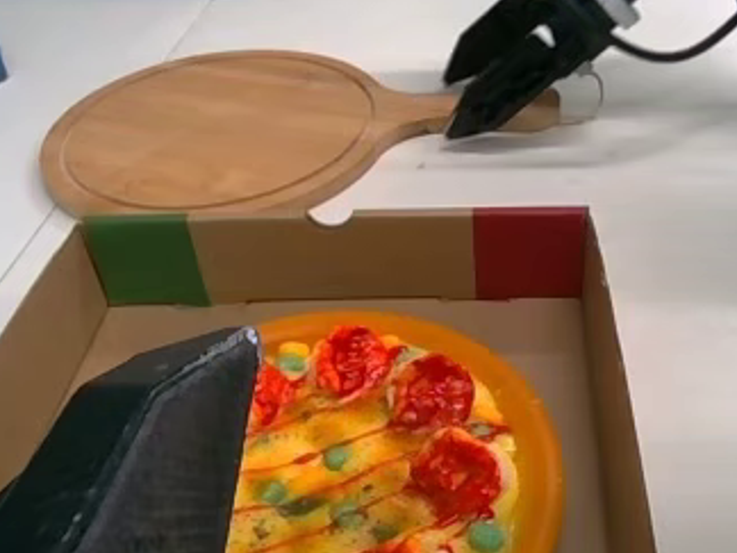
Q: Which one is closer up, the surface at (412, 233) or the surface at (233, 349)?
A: The surface at (233, 349) sits closer.
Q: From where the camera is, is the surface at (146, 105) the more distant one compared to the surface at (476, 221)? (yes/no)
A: yes
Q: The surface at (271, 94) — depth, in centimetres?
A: Looks like 54.6 cm.
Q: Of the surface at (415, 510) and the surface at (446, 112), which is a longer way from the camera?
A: My answer is the surface at (446, 112).
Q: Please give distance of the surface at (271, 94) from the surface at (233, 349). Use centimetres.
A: Approximately 46.6 cm.
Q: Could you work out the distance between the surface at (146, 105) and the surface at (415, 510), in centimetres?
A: About 35.5 cm.
